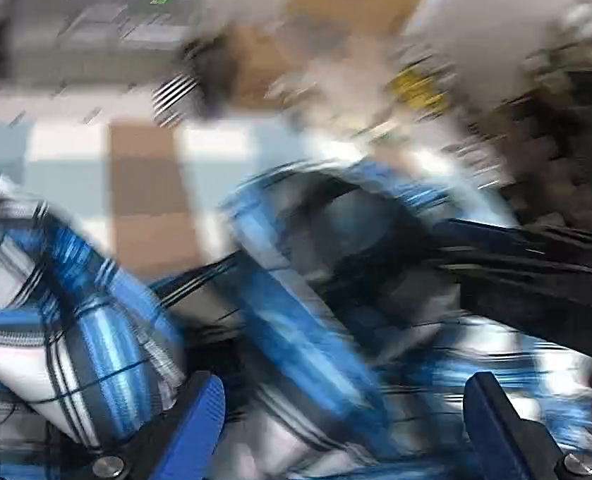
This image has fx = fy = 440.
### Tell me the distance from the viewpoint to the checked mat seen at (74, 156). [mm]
257 millimeters

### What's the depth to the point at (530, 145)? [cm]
127.7 centimeters

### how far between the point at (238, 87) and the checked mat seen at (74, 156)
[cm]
92.8 centimeters

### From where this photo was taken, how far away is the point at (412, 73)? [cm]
156.5 centimeters

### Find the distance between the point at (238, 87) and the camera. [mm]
1114 millimeters

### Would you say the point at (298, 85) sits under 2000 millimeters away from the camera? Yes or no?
yes

